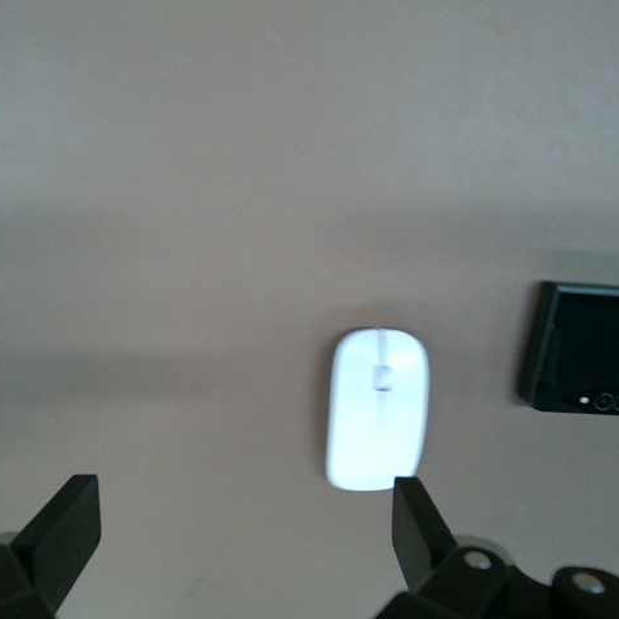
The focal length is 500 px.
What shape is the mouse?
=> The mouse is an elongated shape with rounded ends.
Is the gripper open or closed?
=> The gripper is open.
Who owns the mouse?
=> I can't tell who owns the mouse from the photo.
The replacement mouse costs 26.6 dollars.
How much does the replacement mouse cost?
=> 26.6 dollars
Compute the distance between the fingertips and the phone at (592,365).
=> 9.9 inches
